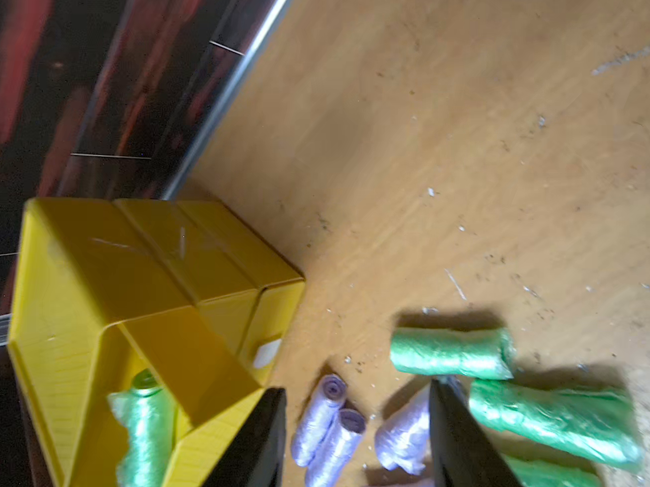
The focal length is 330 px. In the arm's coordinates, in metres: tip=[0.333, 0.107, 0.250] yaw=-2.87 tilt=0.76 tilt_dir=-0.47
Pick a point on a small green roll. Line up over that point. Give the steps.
Small green roll: at (477, 354)
Spot straight below the gripper: (510, 280)
Gap right in the image ≈ -0.020 m
Gap up in the image ≈ -0.056 m
Image right, in the arm's axes = (cos(yaw), sin(yaw)) = (cos(-2.87), sin(-2.87)) = (-0.963, -0.268)
Image up, in the arm's axes = (-sin(yaw), cos(yaw)) = (0.268, -0.963)
Move = gap right × image right + gap up × image up = -0.020 × (-0.963, -0.268) + (-0.056) × (0.268, -0.963) = (0.004, 0.059) m
Goal = tip + move = (0.333, 0.107) + (0.004, 0.059) = (0.337, 0.166) m
Length of the move = √(0.004² + 0.059²) = 0.059 m
Lined up before moving (within 0.02 m)? 0.059 ≥ 0.02, so no
